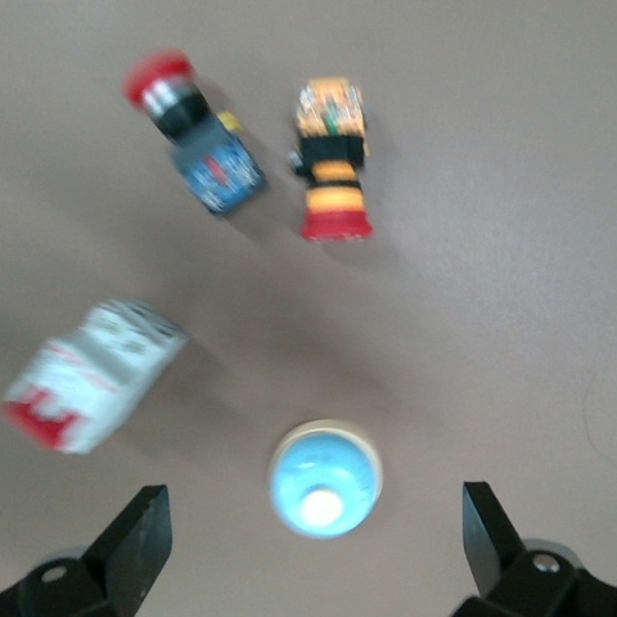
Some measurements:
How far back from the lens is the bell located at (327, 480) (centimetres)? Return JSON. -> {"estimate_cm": 26.6}
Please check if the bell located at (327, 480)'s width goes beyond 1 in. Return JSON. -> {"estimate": true}
